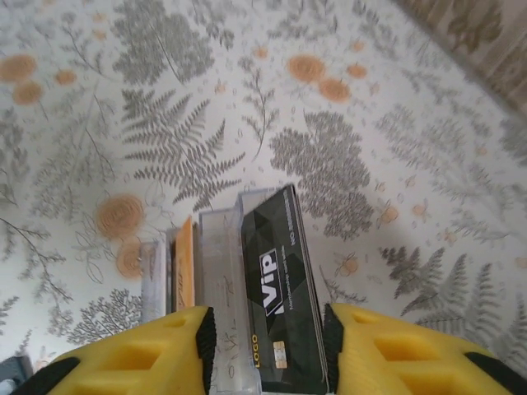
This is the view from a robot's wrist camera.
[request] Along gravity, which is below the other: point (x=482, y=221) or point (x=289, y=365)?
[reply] It's point (x=482, y=221).
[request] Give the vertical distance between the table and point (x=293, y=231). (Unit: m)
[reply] It's 0.112 metres up.
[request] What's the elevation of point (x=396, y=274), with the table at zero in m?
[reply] It's 0.000 metres up.
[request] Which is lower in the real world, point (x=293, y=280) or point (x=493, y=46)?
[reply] Point (x=493, y=46) is lower.
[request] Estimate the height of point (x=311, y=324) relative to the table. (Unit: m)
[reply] It's 0.113 metres up.
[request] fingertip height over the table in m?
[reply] The drop is 0.153 metres.
